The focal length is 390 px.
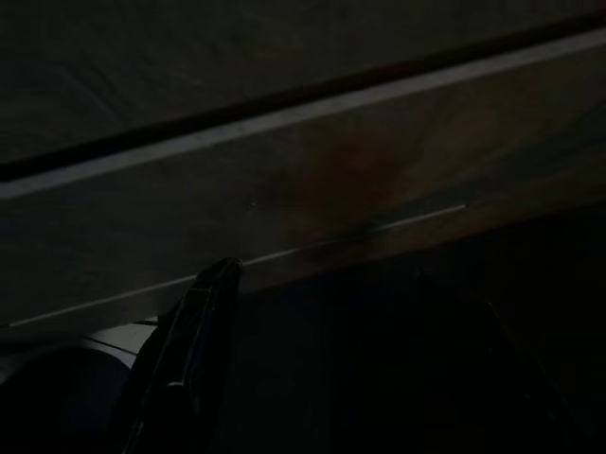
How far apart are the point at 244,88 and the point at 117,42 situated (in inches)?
1.42

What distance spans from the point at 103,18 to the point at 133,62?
0.56 inches

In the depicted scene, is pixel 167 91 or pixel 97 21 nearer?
pixel 97 21

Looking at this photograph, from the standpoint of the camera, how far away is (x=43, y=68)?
0.08 m

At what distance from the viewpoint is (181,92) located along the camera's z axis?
0.340 ft

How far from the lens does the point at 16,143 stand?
0.10 meters

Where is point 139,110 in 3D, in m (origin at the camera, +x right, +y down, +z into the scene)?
(-0.046, -0.032, 0.106)

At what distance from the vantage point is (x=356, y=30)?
9.8cm

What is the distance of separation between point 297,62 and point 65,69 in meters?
0.06

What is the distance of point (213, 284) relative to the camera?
0.09m

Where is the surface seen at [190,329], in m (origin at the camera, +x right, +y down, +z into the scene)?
(-0.023, 0.021, 0.077)

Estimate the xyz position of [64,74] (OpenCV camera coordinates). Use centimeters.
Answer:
(-5.5, -3.5, 8.7)

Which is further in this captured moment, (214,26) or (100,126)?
(100,126)

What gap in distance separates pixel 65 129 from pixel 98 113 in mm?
11

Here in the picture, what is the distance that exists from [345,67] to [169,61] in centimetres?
4.9

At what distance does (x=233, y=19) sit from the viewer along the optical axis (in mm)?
85

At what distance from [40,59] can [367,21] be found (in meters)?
0.07

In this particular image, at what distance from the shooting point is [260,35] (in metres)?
0.09

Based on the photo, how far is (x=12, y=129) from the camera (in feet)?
0.33

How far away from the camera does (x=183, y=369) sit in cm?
6.8

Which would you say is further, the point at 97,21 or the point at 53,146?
the point at 53,146
